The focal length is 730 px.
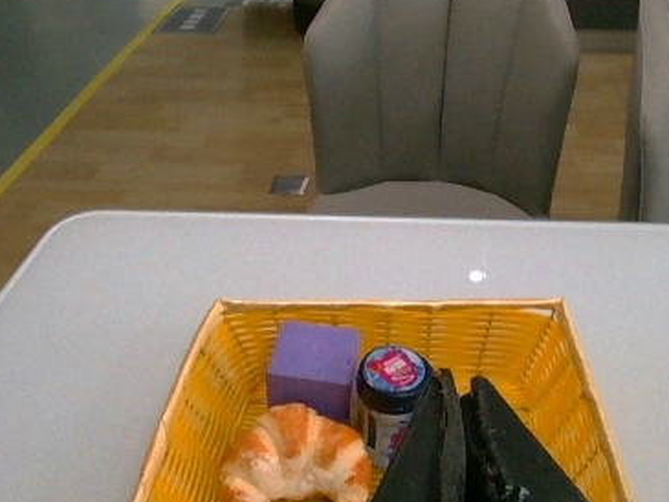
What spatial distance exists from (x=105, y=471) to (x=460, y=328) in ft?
0.914

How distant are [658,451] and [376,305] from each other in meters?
0.235

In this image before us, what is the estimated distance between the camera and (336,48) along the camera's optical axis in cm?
105.1

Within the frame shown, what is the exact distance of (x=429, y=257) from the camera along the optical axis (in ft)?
2.446

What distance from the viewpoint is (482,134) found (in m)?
1.102

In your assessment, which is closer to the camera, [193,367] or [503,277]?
[193,367]

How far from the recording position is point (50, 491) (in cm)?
52.4

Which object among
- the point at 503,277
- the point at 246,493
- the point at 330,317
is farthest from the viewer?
the point at 503,277

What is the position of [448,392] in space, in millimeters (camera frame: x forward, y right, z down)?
(93, 15, 18)

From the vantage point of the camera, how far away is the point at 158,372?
2.027 ft

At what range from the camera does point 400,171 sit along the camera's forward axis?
1.187 m

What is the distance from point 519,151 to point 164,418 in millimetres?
764

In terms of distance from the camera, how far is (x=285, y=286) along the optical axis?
2.330ft

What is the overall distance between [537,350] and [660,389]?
0.383 feet

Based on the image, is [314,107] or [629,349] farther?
[314,107]

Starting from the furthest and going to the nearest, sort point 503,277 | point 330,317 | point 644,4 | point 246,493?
point 644,4
point 503,277
point 330,317
point 246,493

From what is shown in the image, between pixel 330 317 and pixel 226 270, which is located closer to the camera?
pixel 330 317

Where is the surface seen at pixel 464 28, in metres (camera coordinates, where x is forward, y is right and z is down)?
(1.045, 0.189, -0.322)

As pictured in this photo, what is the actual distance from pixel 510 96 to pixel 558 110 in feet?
0.242

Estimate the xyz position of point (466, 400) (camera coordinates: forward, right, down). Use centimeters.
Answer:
(9.2, 1.7, 1.9)

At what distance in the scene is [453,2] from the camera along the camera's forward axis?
1043mm

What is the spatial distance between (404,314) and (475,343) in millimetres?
60

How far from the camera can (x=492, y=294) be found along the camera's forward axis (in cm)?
68.4
